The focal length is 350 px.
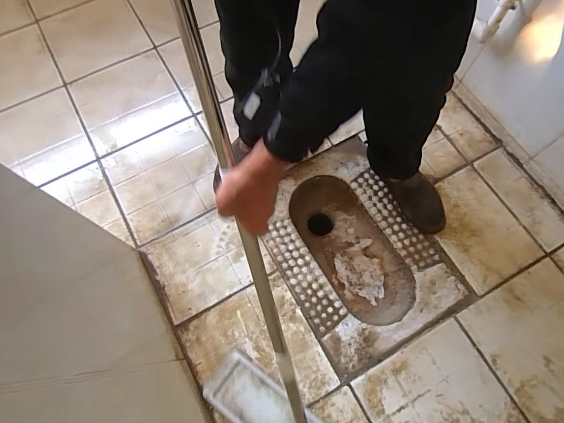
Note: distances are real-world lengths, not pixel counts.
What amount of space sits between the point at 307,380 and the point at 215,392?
0.699ft

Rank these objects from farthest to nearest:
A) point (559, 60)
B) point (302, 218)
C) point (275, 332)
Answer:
point (302, 218) > point (559, 60) > point (275, 332)

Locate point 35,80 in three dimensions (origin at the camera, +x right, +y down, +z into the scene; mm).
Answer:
(-781, -413, 1117)

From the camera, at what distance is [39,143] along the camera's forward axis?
1.030 m

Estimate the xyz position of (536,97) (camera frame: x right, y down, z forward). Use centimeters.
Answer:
(62.3, -28.0, 86.3)

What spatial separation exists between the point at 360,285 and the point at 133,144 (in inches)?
30.87

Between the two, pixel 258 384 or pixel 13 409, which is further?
pixel 258 384

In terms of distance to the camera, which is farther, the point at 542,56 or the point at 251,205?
the point at 542,56

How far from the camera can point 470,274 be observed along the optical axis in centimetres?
90.8

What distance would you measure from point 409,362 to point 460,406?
13.6 cm

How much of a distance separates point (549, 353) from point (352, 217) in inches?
22.86

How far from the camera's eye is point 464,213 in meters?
0.978

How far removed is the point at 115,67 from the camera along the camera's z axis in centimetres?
115.7

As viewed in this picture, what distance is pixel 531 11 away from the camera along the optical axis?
2.571ft

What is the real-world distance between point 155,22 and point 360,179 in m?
0.896

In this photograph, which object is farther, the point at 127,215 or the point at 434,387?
the point at 127,215

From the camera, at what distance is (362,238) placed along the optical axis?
41.90 inches

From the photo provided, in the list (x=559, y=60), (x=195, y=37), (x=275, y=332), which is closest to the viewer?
(x=195, y=37)

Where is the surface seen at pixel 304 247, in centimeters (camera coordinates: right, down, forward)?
(6.0, 9.7, 95.7)

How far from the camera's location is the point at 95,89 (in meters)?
1.128

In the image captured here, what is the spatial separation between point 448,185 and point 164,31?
3.426 feet

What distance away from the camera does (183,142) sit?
1050 mm

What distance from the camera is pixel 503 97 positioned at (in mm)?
920
